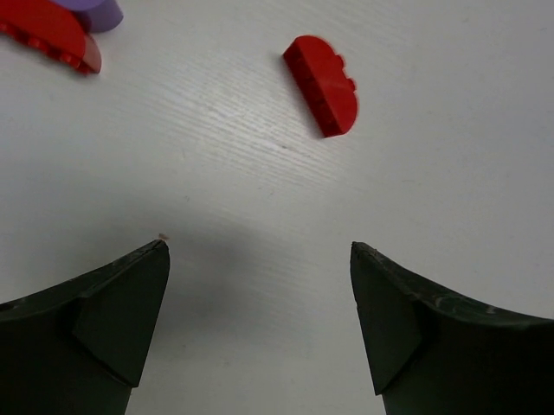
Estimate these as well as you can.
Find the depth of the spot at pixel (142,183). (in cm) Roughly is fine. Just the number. 22
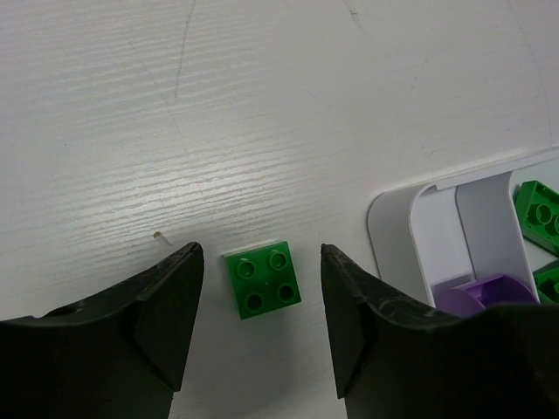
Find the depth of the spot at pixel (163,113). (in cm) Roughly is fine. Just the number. 18
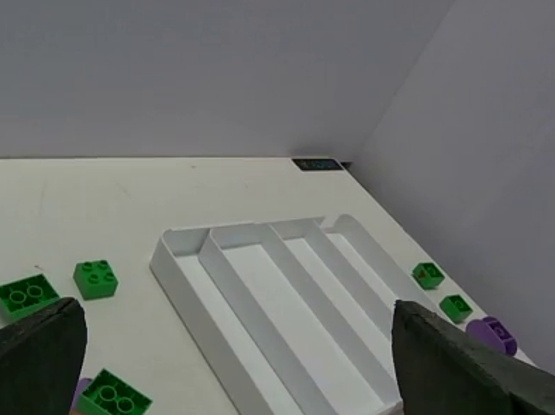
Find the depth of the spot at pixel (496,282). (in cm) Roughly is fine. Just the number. 87
